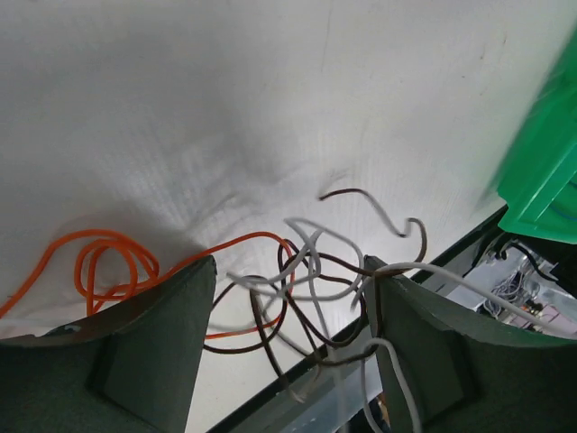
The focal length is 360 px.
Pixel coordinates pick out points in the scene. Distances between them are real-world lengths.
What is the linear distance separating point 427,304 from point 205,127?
81 millimetres

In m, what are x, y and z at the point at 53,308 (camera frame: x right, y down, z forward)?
(-0.079, 0.029, 0.116)

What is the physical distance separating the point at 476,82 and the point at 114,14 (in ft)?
0.59

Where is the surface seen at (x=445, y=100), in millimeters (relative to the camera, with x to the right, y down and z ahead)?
(80, -62, 181)

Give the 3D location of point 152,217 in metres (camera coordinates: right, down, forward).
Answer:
(-0.046, -0.001, 0.117)

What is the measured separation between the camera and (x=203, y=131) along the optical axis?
0.11m

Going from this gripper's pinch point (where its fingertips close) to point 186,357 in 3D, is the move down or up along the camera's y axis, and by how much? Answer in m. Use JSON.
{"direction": "down", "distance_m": 0.026}

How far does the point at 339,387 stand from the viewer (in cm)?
40.5

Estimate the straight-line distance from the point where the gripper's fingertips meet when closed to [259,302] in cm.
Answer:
6.0

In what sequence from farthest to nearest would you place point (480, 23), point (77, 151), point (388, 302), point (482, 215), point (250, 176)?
point (482, 215), point (480, 23), point (250, 176), point (388, 302), point (77, 151)

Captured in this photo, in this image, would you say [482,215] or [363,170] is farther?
[482,215]

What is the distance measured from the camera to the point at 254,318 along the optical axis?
210 millimetres

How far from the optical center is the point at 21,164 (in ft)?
0.28

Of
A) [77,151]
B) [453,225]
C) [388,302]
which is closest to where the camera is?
[77,151]

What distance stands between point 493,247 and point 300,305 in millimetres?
361

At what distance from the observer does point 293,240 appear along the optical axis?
178 mm

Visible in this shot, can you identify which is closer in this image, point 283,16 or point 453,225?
point 283,16

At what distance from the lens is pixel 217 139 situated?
0.11 m

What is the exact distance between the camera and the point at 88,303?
0.391 ft

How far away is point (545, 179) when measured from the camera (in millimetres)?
281

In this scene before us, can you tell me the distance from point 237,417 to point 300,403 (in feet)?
0.33

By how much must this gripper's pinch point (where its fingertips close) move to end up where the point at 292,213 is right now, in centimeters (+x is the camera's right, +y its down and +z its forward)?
(0.3, -2.1, 1.4)

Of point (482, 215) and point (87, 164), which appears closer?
point (87, 164)

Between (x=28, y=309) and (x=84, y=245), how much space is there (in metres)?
0.03

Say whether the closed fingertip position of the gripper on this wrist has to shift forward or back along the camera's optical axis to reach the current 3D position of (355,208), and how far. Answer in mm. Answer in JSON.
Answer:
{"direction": "forward", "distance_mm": 47}

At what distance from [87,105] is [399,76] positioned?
0.387 ft

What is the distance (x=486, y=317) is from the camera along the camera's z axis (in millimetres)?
82
